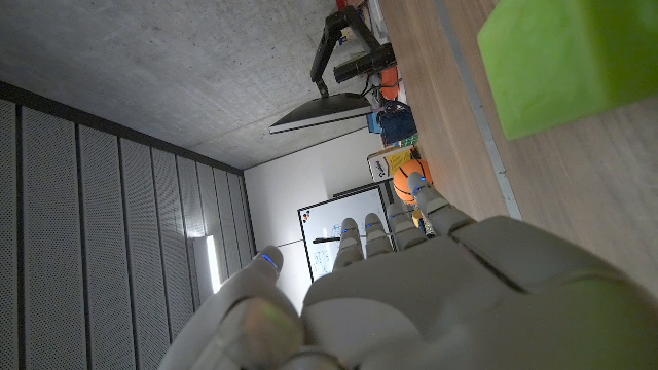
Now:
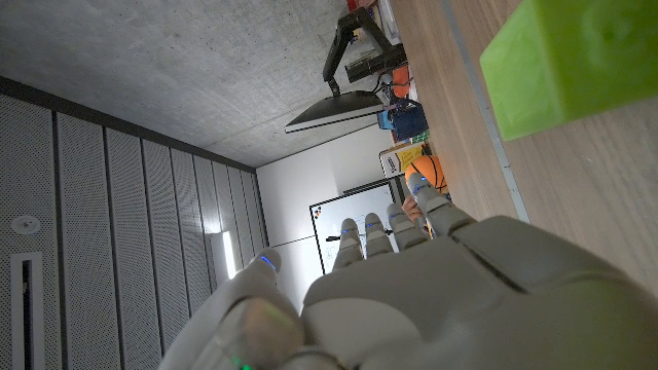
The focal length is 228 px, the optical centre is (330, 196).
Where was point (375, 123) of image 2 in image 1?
[365, 127]
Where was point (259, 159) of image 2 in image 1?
[247, 161]
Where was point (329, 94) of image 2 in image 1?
[318, 95]
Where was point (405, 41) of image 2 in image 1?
[394, 41]
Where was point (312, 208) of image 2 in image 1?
[300, 211]
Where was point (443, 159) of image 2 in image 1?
[432, 164]
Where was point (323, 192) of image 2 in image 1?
[312, 196]
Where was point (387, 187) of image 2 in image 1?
[376, 191]
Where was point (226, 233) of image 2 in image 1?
[210, 238]
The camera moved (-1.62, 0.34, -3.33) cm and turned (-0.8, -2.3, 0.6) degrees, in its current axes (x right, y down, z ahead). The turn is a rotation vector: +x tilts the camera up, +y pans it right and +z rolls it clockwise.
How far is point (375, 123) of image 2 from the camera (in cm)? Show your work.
Same point in image 1: (365, 127)
Lens distortion: small
Without the rotation = (365, 127) rotated by (0.8, 2.3, -0.6) degrees = (374, 123)
Disparity in x = 374 - 375 = -1 px, too small to triangulate
Depth by eye ~ 240.7 cm
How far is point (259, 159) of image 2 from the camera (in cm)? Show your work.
Same point in image 1: (247, 161)
Lens distortion: small
Without the rotation = (247, 161) rotated by (0.8, 2.3, -0.6) degrees = (257, 159)
Disparity in x = 257 - 259 = -2 px, too small to triangulate
Depth by eye ~ 251.9 cm
